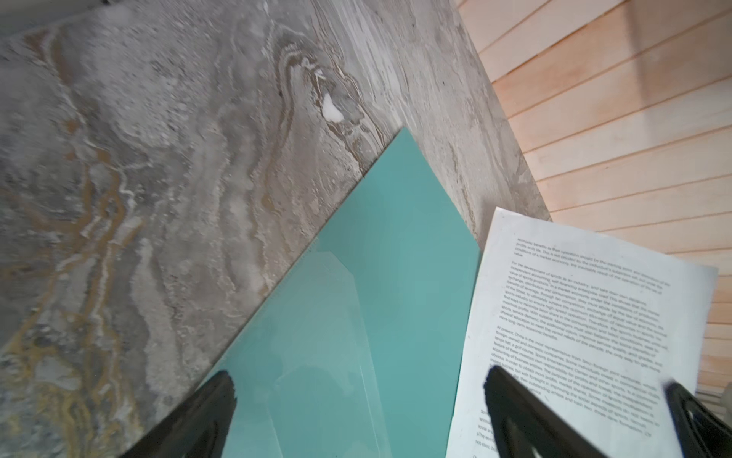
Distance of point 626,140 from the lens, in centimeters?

Looks like 39.8 centimeters.

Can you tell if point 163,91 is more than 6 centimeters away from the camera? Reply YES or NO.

YES.

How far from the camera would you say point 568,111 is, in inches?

Approximately 16.1 inches.

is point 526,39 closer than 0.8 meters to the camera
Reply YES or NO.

YES.

